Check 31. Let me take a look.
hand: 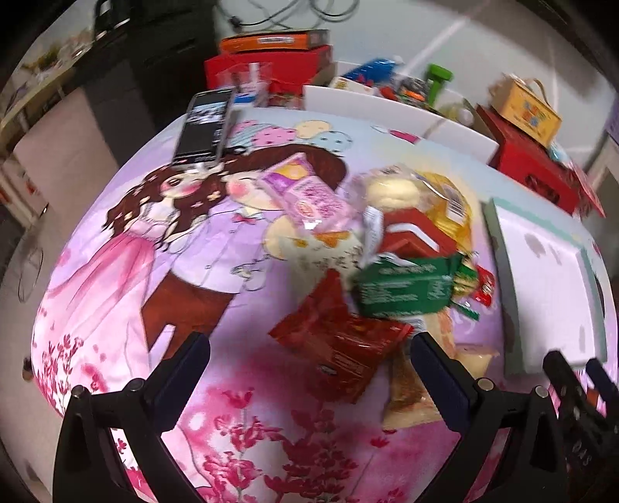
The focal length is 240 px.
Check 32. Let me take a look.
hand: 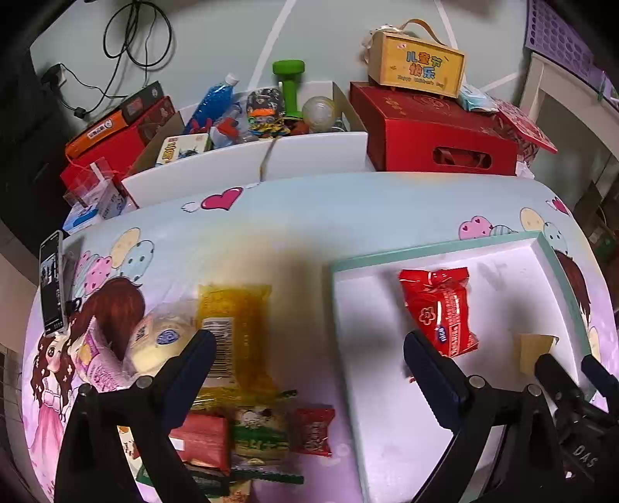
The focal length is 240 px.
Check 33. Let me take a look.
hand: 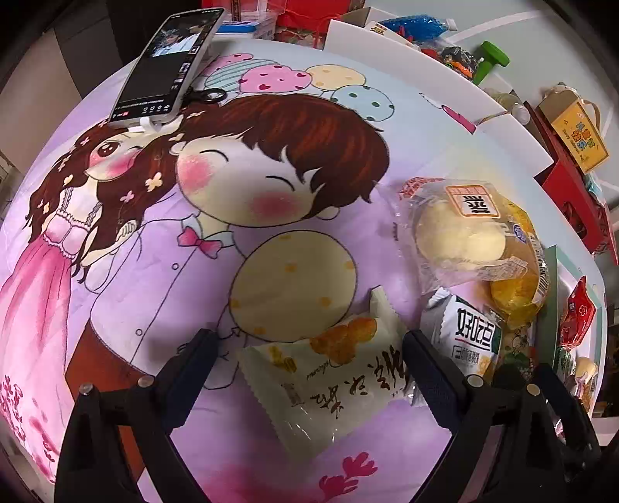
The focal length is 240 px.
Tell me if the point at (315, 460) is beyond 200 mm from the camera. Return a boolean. false
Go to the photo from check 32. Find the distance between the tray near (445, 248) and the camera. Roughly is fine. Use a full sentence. From where the picture was taken, the tray near (445, 248) is about 197 mm away.
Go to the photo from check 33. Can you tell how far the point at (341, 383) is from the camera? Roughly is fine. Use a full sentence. The depth of the point at (341, 383) is 95 mm.
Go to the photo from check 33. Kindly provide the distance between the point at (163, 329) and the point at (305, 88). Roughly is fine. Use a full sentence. The straight-line distance between the point at (163, 329) and the point at (305, 88) is 213 mm.
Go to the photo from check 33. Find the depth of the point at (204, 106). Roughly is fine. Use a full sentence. The camera sees the point at (204, 106) at a depth of 147 mm.
